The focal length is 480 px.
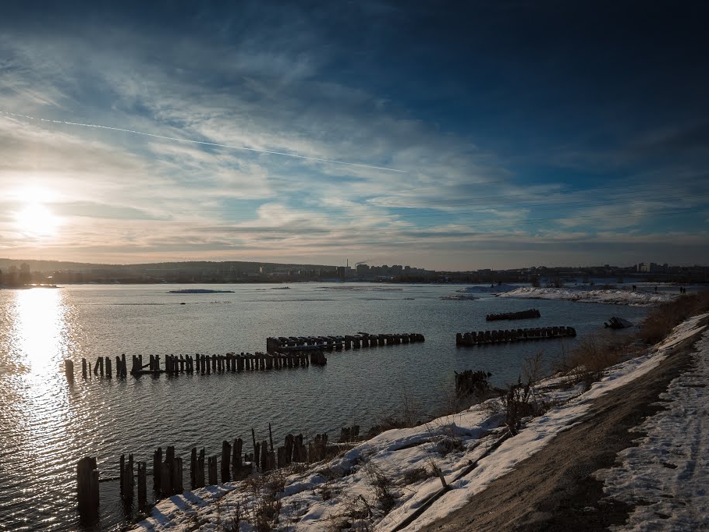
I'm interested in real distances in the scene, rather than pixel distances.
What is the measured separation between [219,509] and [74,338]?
45.2 meters

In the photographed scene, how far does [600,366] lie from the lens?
61.6ft

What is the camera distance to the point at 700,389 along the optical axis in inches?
394

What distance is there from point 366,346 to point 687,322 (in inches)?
913

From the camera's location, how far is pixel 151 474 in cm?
1445

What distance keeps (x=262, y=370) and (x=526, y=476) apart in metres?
27.0

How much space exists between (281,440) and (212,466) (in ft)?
13.8

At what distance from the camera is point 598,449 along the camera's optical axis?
6888mm

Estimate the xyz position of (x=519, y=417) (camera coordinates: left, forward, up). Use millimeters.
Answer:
(-3818, 11123, -3533)

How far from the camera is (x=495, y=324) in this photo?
60.2 meters

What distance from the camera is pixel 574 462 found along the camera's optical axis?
6.52 metres

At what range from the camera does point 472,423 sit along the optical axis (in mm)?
11687

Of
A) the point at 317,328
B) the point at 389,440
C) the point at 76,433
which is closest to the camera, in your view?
the point at 389,440

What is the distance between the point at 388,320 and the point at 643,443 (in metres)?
58.5

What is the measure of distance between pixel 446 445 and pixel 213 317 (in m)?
62.4

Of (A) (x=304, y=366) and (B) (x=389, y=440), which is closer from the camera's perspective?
(B) (x=389, y=440)

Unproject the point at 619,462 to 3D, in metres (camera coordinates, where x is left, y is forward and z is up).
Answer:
(-3.51, 6.37, -2.61)

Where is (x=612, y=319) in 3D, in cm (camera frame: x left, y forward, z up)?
(-2710, 5045, -565)

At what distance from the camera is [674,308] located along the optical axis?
44296 millimetres

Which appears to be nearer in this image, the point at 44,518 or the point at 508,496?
the point at 508,496

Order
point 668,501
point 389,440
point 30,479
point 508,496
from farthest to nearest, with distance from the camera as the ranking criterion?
point 30,479, point 389,440, point 508,496, point 668,501

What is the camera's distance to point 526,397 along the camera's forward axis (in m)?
11.5

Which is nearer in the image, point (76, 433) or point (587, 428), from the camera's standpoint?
point (587, 428)
